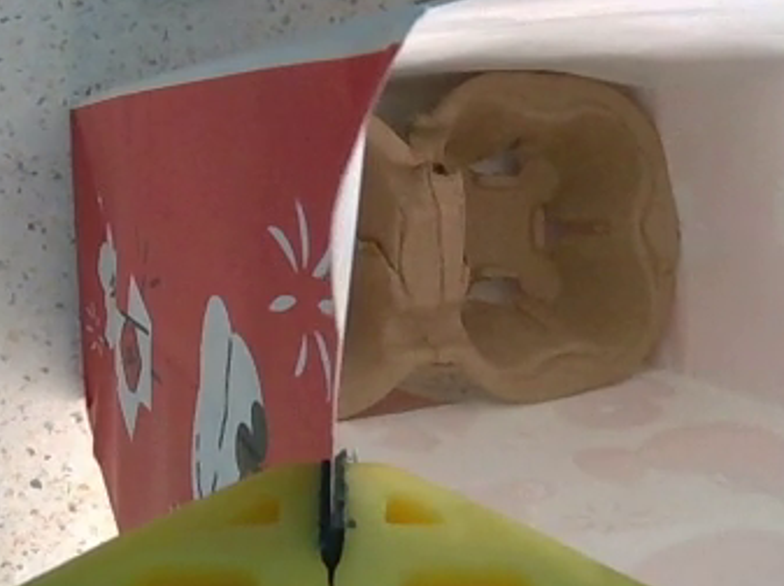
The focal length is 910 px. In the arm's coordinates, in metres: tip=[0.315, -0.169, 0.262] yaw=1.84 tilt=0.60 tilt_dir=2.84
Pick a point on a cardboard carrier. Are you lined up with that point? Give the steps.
Cardboard carrier: at (508, 243)
Where the gripper would land, going straight down: (231, 419)
Gap right in the image ≈ 0.158 m
Gap up in the image ≈ 0.018 m
Image right, in the arm's axes = (cos(yaw), sin(yaw)) = (cos(1.84), sin(1.84)) = (-0.266, 0.964)
Image up, in the arm's axes = (-sin(yaw), cos(yaw)) = (-0.964, -0.266)
Move = gap right × image right + gap up × image up = 0.158 × (-0.266, 0.964) + 0.018 × (-0.964, -0.266) = (-0.059, 0.148) m
New position = tip + move = (0.315, -0.169) + (-0.059, 0.148) = (0.256, -0.021) m
Distance to move = √((-0.059)² + 0.148²) = 0.159 m
Lined up (within 0.02 m)? 0.159 ≥ 0.02, so no
